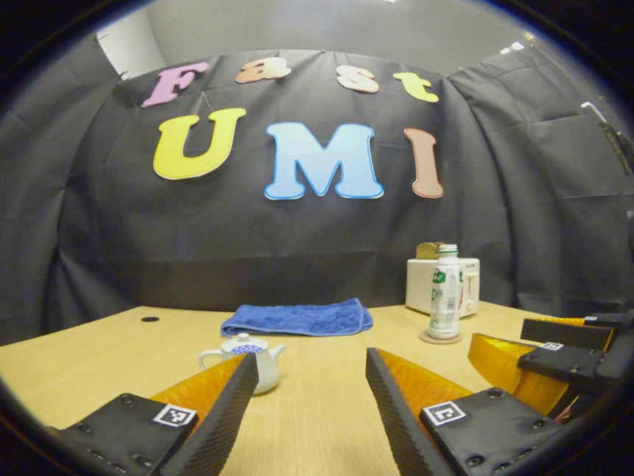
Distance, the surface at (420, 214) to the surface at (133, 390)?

37.3 inches

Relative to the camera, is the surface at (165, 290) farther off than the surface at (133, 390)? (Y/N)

Y

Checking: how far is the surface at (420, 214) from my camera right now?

31.3 inches

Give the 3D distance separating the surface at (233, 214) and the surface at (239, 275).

8.7 inches

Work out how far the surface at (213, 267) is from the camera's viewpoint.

27.0 inches

